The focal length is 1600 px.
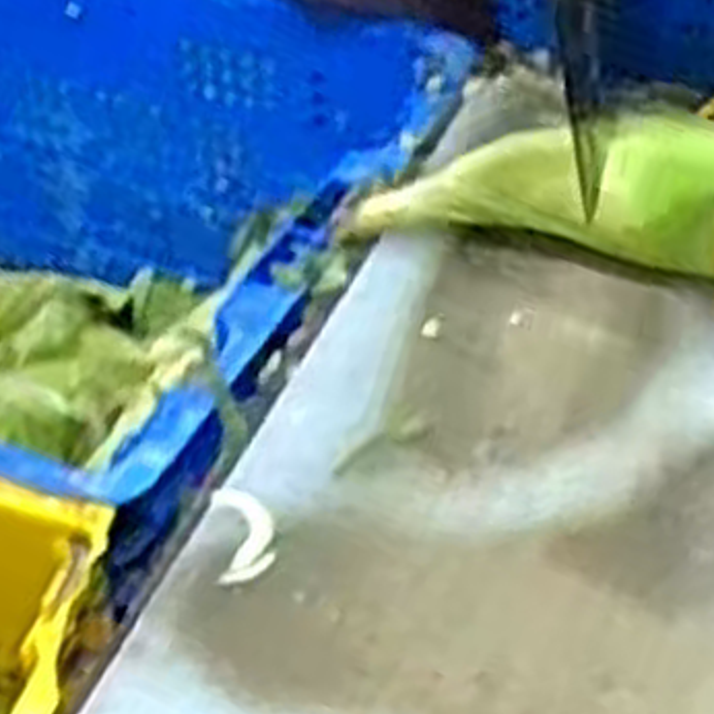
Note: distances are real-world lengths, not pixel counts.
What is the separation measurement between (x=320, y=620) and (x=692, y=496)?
0.565 ft

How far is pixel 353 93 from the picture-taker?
3.419ft

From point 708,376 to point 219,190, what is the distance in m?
0.600

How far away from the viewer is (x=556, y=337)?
0.754 meters

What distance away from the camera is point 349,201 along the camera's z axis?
0.853 m

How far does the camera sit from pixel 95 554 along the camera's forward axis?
2.298 ft

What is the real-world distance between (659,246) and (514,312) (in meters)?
0.078

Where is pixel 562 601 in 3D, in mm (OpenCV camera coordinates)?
(83, 99, 641)

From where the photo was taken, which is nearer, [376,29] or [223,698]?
[223,698]

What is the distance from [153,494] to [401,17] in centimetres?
40.3

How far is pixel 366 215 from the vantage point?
814mm

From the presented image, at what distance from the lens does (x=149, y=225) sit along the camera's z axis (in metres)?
1.235

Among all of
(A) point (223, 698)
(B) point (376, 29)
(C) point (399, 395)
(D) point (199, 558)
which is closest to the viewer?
(A) point (223, 698)

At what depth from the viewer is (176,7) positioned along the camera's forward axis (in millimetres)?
1193

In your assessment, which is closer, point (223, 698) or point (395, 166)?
point (223, 698)

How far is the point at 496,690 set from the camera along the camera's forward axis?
1.991 feet

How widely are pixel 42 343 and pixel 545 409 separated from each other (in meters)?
0.559

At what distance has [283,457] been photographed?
0.701 metres

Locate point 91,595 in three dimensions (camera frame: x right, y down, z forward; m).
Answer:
(-0.114, 0.103, 0.697)

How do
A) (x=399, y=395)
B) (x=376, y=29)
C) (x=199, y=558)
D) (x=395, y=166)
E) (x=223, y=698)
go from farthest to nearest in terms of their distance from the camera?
(x=376, y=29) > (x=395, y=166) > (x=399, y=395) > (x=199, y=558) > (x=223, y=698)

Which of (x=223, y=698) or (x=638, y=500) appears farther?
(x=638, y=500)

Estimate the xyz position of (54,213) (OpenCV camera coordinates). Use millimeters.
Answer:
(-226, -107, 1220)

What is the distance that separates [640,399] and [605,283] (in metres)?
0.077
